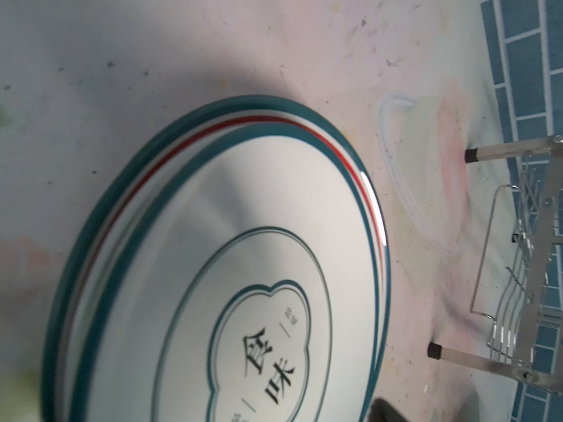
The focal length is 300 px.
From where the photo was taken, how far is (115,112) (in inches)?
4.37

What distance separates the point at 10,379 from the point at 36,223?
50mm

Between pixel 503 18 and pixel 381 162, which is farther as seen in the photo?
pixel 503 18

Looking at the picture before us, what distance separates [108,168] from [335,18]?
0.177 metres

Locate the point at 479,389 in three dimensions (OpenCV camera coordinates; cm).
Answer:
(30.8, 26.7, 50.4)

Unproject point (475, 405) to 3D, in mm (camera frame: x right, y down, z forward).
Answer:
(297, 286, 493)

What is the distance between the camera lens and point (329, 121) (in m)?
0.208

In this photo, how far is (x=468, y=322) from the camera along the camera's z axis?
0.449 metres

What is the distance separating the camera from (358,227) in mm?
219

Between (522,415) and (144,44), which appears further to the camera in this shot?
(522,415)

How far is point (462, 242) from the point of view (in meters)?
0.415

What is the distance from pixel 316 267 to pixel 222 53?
12.0cm

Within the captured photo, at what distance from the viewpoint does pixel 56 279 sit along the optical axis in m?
0.095

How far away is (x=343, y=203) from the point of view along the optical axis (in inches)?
8.02

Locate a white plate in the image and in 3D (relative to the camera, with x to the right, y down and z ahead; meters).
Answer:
(238, 300), at (-0.022, 0.041, 0.140)

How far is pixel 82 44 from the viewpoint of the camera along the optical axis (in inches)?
4.07

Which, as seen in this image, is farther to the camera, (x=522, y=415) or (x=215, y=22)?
(x=522, y=415)

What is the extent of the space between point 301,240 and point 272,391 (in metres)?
0.079
